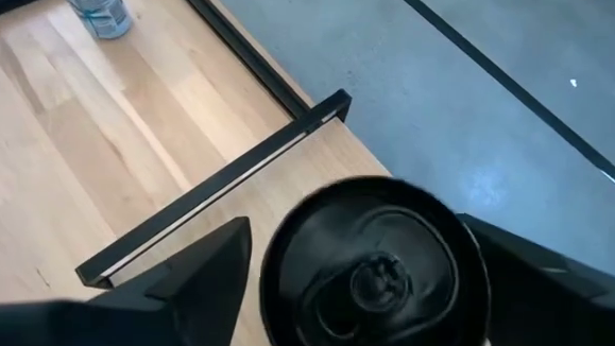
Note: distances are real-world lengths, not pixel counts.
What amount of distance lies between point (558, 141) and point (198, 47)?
5.203 feet

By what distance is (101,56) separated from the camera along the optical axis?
45.6cm

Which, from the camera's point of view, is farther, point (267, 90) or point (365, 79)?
point (365, 79)

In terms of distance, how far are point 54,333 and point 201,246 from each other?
4.7 cm

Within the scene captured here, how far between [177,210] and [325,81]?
133.1 cm

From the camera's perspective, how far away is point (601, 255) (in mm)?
1285

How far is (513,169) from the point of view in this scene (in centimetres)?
138.4

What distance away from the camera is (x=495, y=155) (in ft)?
4.599

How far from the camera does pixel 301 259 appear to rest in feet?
0.289

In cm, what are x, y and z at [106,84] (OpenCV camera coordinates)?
(-25.1, -11.1, 44.1)

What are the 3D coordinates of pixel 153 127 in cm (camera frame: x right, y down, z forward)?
(-18.6, -5.4, 42.4)

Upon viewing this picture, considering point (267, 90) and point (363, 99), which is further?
point (363, 99)

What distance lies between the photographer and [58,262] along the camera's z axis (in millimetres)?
358

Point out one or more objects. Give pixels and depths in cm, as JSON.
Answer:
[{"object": "black-topped can", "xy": [375, 275], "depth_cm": 8.4}]

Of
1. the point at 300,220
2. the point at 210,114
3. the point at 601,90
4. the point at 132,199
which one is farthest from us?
the point at 601,90

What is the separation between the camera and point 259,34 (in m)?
1.537

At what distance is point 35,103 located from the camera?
1.393ft

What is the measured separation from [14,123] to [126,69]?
0.139 meters
